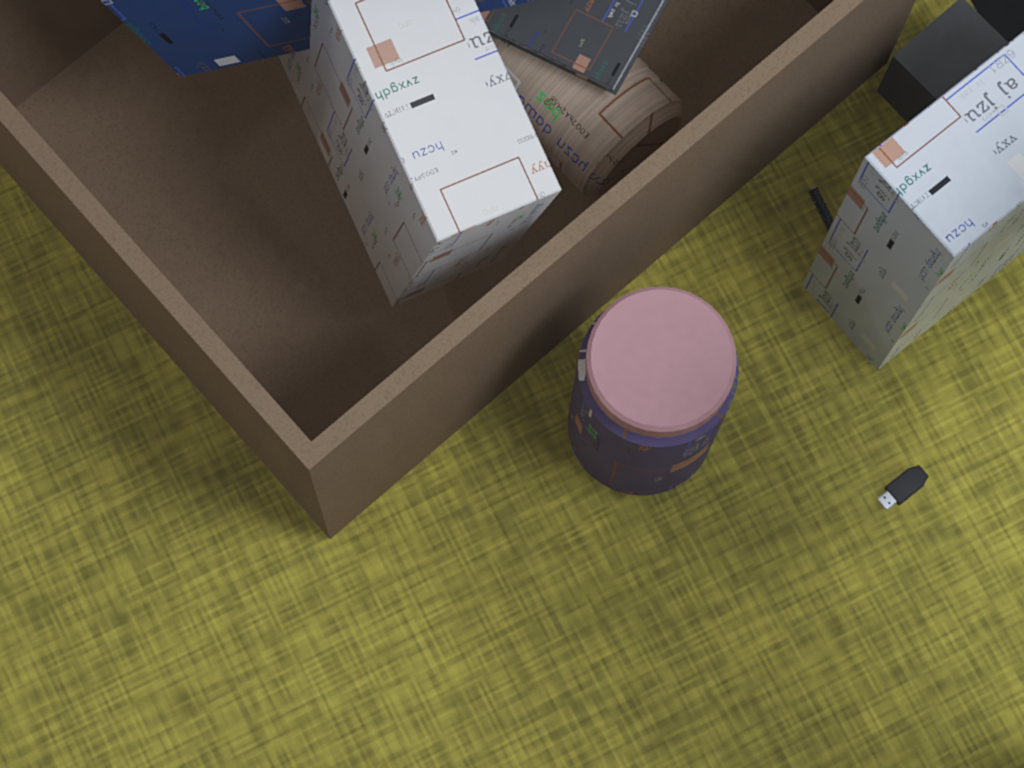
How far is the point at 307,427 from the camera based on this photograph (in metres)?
1.215

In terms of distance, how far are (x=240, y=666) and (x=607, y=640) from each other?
188 mm

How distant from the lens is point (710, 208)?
4.064ft

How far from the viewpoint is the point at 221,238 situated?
1.239 metres

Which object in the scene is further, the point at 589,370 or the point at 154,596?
the point at 154,596

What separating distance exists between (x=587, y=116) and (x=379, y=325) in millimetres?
157

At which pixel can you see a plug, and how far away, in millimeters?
(903, 487), 1211 millimeters

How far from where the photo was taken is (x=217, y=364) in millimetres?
1050

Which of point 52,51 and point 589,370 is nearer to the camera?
point 589,370

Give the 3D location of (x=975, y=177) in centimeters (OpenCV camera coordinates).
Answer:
(20.8, -9.3, 104.6)

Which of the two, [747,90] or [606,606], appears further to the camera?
[606,606]

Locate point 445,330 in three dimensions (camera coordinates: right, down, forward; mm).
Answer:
(-30, -24, 1056)

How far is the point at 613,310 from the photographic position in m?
1.091

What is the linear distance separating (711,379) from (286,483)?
0.236 metres

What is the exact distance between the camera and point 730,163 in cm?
118.1

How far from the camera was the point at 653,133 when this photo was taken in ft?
3.933

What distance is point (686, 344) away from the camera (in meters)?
1.088

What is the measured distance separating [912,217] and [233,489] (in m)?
0.385
